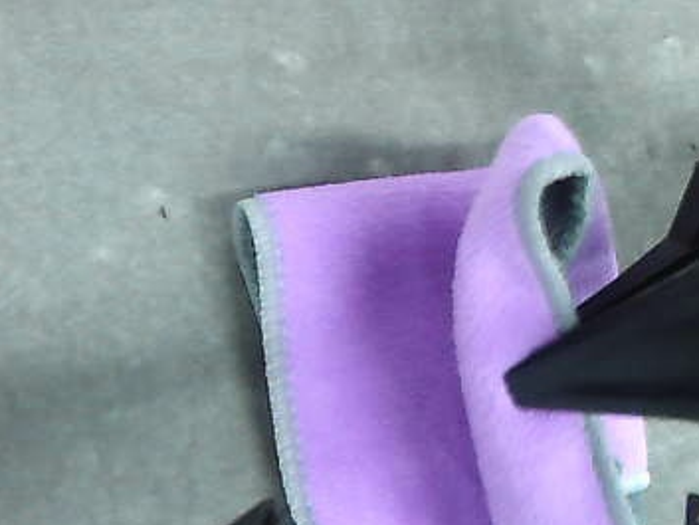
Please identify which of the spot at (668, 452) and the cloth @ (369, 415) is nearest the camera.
The cloth @ (369, 415).
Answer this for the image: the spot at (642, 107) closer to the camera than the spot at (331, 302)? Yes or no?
No.
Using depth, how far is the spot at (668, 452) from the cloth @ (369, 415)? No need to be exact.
0.12 m.
